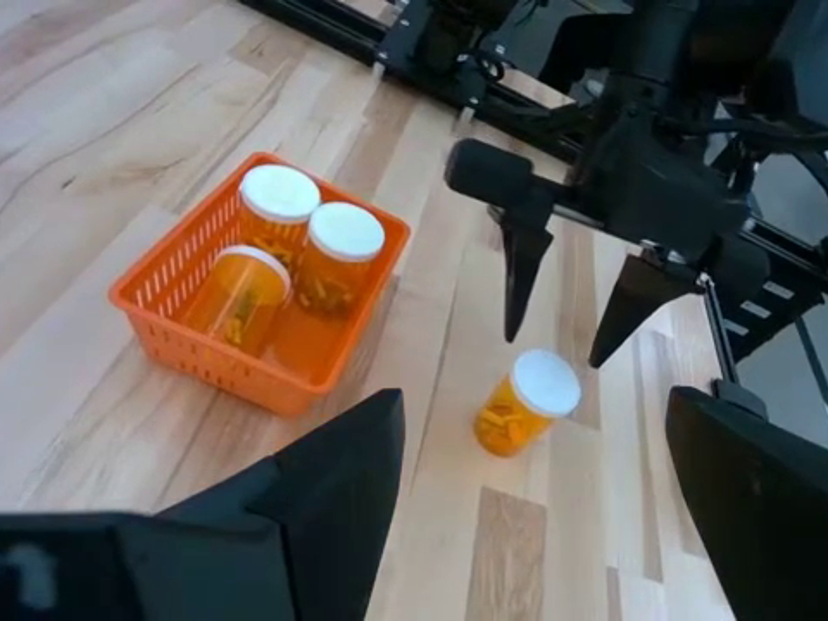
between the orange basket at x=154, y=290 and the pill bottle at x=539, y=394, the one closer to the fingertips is the pill bottle.
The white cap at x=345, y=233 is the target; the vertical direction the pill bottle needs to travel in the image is up.
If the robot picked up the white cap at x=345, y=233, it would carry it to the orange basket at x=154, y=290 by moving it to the left in the frame.
